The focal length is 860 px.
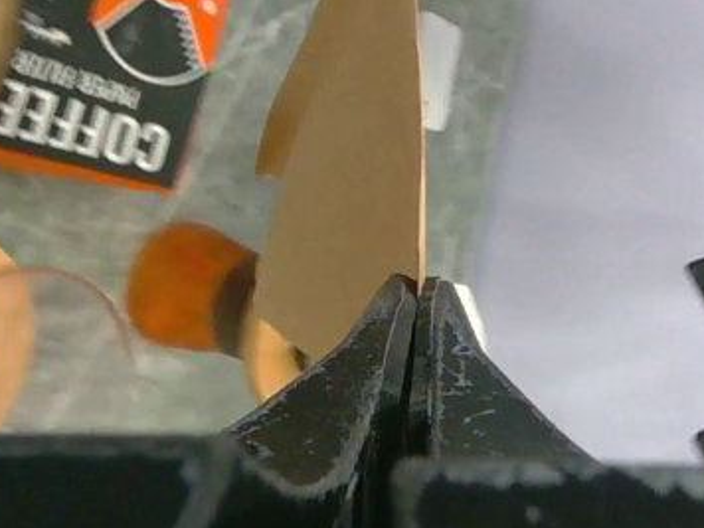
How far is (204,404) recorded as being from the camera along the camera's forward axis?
2.237 ft

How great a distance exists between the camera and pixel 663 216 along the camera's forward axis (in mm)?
882

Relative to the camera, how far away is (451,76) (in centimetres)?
81.8

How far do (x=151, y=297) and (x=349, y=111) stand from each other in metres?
0.438

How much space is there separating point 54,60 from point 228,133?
194mm

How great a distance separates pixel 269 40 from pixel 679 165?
0.472 metres

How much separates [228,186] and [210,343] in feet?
0.434

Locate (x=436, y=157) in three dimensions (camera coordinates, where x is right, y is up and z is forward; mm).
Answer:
(88, 110, 866)

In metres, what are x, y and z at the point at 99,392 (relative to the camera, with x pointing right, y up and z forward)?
(-0.165, -0.084, 0.603)

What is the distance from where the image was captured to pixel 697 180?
86.2 cm

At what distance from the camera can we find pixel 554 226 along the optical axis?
957 mm

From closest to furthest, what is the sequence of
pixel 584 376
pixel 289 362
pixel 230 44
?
pixel 289 362 < pixel 230 44 < pixel 584 376

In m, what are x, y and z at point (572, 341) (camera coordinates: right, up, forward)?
(0.245, -0.085, 0.933)

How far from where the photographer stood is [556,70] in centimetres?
97.0

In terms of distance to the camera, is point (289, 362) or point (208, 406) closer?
point (289, 362)

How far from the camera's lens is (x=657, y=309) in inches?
34.62

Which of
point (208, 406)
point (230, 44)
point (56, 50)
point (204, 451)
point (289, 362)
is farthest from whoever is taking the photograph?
point (208, 406)

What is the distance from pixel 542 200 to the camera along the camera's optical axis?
38.11 inches

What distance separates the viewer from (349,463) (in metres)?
0.072

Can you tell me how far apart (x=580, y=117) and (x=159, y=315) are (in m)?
0.561

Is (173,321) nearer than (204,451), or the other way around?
(204,451)

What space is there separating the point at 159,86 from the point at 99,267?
135 mm
